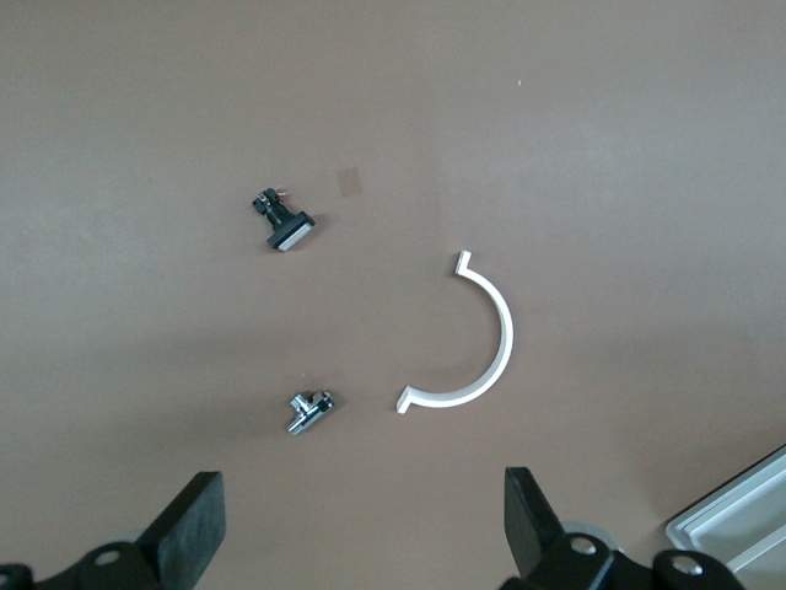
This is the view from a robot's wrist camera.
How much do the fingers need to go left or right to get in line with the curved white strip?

Right by 2.8cm

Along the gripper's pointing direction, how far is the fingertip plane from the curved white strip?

36.9cm

